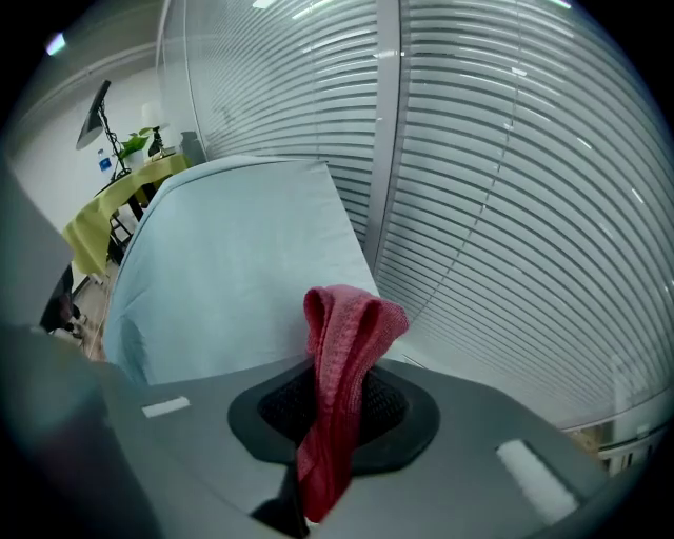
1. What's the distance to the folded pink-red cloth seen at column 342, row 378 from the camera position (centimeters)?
6.9 cm.
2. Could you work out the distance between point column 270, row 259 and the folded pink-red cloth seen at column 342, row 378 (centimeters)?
11.2 cm.
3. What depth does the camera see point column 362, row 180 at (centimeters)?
31.7 cm.
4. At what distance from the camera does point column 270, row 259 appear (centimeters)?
13.7 cm.
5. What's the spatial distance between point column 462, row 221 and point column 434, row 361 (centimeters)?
52.5 cm.
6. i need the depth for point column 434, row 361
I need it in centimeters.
50.1 cm.
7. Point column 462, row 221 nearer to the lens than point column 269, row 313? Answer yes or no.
No.
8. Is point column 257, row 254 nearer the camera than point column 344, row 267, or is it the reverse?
Point column 257, row 254.
